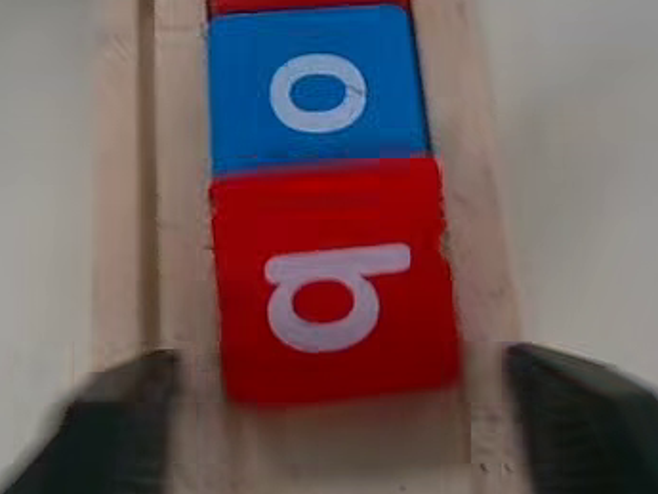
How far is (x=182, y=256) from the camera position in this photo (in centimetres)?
11.2

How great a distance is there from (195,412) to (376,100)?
0.171 feet

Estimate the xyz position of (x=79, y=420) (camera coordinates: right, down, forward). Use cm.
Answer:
(-2.7, 1.8, 7.8)

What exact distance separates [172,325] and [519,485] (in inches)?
2.11

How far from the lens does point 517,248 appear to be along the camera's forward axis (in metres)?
0.12

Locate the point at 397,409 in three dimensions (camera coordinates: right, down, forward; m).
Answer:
(0.010, 0.023, 0.105)

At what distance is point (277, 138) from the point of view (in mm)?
112

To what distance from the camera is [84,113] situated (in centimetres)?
13.6

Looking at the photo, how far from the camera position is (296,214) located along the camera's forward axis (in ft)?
0.35

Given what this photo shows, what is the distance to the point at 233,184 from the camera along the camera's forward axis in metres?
0.11

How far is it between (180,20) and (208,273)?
0.05 meters

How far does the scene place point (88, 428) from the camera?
0.08m

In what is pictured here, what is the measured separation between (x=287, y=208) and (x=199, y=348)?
2.3 cm

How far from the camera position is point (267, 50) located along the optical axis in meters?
0.12

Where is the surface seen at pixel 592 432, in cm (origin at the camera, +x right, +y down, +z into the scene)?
(2.8, 2.0, 7.9)

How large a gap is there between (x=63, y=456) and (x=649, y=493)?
0.06 meters

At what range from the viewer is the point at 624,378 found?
0.09m

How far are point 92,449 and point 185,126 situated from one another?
0.06 meters
